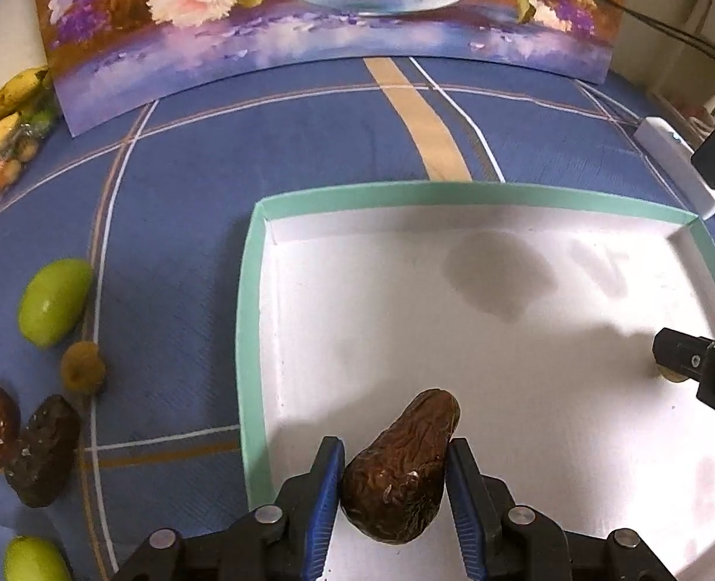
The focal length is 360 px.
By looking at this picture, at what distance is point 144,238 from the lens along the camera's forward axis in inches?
6.92

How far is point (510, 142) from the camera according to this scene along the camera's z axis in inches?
8.56

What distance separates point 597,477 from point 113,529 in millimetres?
220

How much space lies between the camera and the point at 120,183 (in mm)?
200

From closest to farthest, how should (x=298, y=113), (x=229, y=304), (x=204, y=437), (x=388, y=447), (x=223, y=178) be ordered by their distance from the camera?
(x=388, y=447), (x=204, y=437), (x=229, y=304), (x=223, y=178), (x=298, y=113)

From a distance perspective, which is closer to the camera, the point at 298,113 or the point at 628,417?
the point at 628,417

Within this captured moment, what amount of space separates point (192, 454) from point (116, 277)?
10.6cm

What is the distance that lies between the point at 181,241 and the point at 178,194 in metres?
0.038

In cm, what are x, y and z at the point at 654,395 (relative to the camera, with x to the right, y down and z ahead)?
(15.6, 4.8, 13.5)

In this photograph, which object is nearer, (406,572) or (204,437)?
(406,572)

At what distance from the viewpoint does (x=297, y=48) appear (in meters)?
0.265

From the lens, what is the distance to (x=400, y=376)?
5.51 inches

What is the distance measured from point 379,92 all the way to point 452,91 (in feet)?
0.196

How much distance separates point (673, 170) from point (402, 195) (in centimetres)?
30.3

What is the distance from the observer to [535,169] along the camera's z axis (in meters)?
0.205

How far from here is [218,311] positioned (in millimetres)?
155

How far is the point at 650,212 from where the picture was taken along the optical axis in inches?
6.77

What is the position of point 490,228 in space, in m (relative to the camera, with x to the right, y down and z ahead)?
(0.068, -0.034, 0.178)

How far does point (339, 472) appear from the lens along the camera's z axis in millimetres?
100

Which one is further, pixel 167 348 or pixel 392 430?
pixel 167 348

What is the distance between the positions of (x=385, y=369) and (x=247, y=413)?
0.192 ft

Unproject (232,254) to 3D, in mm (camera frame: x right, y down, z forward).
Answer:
(-61, -19, 169)

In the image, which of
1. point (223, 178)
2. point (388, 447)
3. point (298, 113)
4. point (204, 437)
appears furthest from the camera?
point (298, 113)
